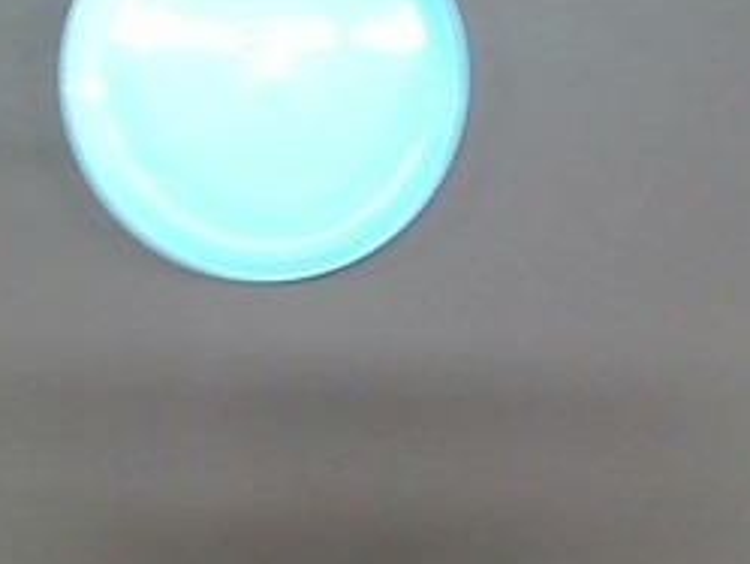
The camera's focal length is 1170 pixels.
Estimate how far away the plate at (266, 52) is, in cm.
54.9
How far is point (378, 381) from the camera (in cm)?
58.8
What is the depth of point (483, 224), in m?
0.58
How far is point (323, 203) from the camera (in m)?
0.57
